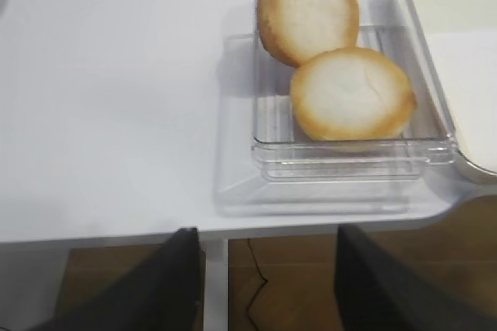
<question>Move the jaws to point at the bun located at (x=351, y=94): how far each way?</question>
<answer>Move 6.9 centimeters right and 1.7 centimeters up to align with the bun located at (x=351, y=94).</answer>
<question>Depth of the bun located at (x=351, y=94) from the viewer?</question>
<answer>It's roughly 30.7 centimeters from the lens.</answer>
